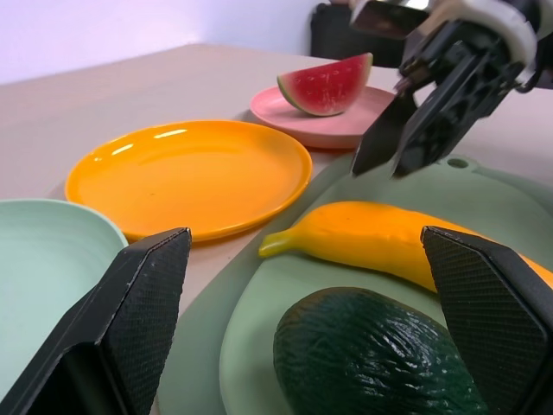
**is pixel (94,182) further away than 70 cm from cam
Write 1 for yes and 0 for no.**
0

**I want to know how far pixel (357,103) is from the camera. (Unit: cm)**
44.8 cm

**Tell me the distance from the camera to pixel (465,264). (Unit: cm)**
8.0 cm

**What's the camera depth reading for the red watermelon wedge at (327,84) (cm)?**
38.6 cm

**How far is pixel (499,245) located from the red watermelon wedge at (327,84) (cm)?**
34.4 cm

**Does pixel (499,245) appear closer to the camera than pixel (285,388) in this picture? Write 1 for yes and 0 for no.**
1

**Guess how far pixel (231,203) is from the lens. (Unit: cm)**
26.2 cm

**What's the depth to pixel (237,282) (cm)?**
19.4 cm

